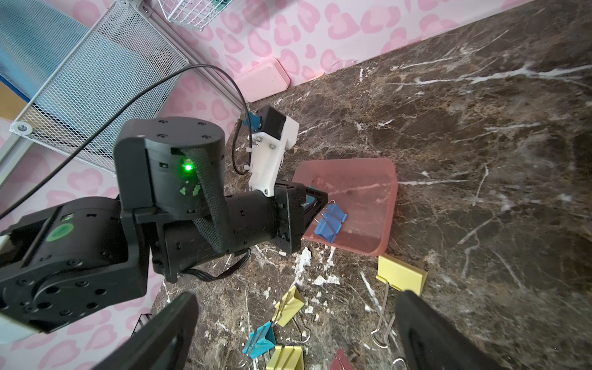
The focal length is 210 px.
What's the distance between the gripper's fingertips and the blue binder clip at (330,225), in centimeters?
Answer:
23.9 cm.
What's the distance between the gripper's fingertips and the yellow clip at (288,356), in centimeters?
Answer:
26.5 cm.
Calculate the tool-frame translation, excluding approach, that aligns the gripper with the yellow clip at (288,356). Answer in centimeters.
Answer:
Left by 0.8 cm / down by 24.5 cm.
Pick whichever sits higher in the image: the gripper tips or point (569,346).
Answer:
The gripper tips.
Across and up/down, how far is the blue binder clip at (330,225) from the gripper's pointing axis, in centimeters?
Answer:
Right by 5.6 cm / down by 11.1 cm.
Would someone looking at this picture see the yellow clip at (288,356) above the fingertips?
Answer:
No.
